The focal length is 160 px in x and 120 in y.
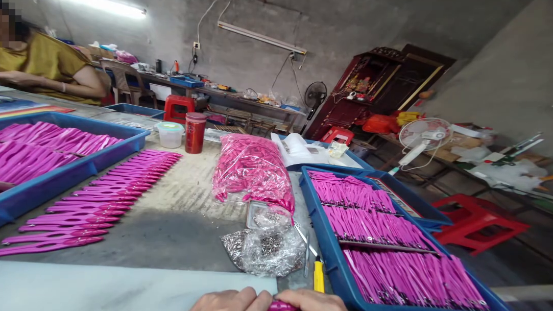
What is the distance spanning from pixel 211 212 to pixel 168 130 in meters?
0.390

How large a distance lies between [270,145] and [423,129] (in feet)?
6.206

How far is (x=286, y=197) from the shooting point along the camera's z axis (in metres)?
0.449

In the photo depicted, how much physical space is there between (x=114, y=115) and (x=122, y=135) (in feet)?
1.091

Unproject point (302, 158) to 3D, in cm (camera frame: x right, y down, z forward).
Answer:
(10.3, 1.6, 65.1)

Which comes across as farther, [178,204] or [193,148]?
[193,148]

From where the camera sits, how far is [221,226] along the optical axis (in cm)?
34.2

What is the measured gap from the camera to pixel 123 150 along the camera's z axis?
421 mm

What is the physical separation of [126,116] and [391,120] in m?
2.866

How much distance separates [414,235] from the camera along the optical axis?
41.7 centimetres

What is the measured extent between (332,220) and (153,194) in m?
0.435

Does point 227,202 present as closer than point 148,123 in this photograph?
Yes

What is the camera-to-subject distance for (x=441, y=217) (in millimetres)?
771

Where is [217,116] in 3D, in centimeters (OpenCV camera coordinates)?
(-101.6, -88.1, 265.0)

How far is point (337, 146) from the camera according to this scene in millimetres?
910

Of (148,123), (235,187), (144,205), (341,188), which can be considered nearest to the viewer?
(144,205)

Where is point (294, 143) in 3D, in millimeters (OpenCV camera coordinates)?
(85, -77, 761)

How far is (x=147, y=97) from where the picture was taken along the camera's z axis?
226.2 centimetres

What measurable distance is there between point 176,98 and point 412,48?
3009 mm

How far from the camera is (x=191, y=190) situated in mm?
413

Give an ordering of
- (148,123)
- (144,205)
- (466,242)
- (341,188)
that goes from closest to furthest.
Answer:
(144,205) < (341,188) < (148,123) < (466,242)

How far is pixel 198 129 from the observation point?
515 millimetres

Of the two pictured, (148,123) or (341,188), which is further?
(148,123)
